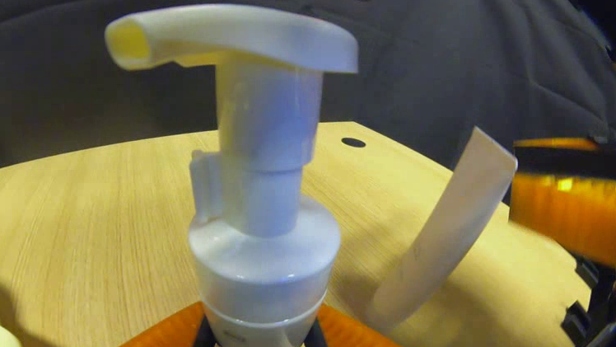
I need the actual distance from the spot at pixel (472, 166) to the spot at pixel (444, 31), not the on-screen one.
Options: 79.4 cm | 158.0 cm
79.4 cm
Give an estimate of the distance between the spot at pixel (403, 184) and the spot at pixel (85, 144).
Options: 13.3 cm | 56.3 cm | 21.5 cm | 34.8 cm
56.3 cm
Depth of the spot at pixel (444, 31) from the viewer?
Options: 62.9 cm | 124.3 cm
62.9 cm
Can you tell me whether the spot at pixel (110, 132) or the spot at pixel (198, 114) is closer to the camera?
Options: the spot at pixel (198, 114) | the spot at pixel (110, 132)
the spot at pixel (110, 132)
